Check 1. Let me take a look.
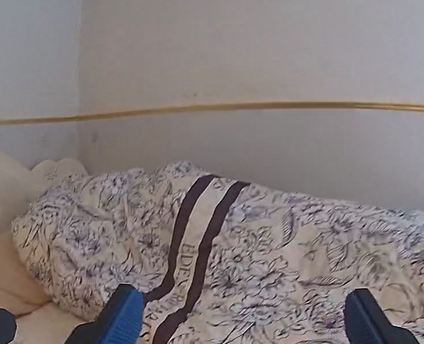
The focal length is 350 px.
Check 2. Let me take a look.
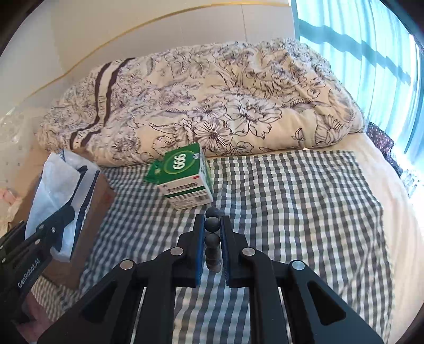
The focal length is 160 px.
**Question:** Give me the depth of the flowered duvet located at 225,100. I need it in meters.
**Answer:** 0.40 meters

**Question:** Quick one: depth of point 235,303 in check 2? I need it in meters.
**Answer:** 0.17 meters

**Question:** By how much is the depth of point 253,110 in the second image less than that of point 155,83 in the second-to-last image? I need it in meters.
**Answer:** 1.28 meters

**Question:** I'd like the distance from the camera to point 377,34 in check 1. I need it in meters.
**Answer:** 1.17 meters

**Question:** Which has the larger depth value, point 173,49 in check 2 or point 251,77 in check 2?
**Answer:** point 173,49 in check 2

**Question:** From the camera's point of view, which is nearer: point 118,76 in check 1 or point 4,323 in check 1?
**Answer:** point 4,323 in check 1

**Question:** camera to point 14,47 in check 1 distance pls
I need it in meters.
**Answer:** 1.50 meters

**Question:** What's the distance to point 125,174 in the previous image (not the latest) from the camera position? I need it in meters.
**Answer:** 1.24 meters

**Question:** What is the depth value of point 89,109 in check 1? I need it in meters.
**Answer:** 1.85 meters

